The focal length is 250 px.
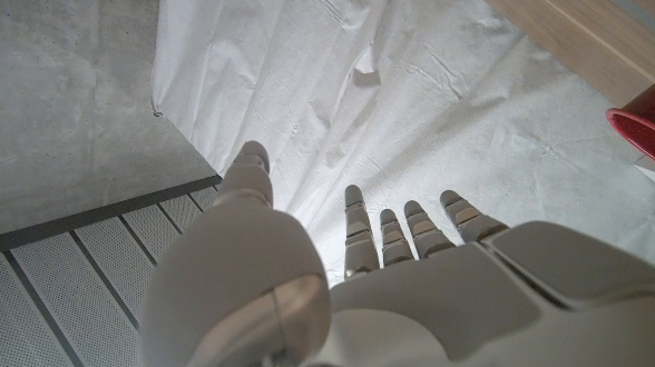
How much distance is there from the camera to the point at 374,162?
27.77 inches

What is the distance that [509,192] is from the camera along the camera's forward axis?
21.78 inches

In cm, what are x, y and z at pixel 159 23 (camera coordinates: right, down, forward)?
(-61.8, -53.9, 95.8)

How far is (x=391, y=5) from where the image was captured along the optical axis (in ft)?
1.952

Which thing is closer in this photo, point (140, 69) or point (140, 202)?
point (140, 69)

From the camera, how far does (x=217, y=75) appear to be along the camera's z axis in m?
0.916

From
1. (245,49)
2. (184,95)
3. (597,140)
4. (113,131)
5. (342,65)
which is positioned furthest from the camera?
(113,131)

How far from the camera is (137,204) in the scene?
1.493 m

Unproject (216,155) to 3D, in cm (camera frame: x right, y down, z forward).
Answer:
(-45.3, -10.4, 102.5)

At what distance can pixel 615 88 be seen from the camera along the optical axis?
365mm

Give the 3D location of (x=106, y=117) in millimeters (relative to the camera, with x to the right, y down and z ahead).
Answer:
(-941, -256, 1085)

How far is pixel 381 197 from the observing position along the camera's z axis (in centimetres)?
70.4

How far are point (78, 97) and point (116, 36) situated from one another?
0.262 metres

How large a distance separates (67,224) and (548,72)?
6.320 feet

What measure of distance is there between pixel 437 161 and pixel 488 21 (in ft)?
0.921

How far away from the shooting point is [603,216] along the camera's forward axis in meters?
0.494

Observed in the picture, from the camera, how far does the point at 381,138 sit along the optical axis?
679 millimetres

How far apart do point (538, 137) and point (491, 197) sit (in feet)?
0.470

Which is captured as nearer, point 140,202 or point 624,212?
point 624,212

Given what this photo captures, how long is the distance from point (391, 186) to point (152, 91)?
1126mm

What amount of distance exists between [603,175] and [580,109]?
5.12 inches

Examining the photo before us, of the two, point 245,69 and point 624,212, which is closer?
point 624,212

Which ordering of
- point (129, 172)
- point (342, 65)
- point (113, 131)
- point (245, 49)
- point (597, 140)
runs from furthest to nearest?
point (129, 172) → point (113, 131) → point (245, 49) → point (342, 65) → point (597, 140)
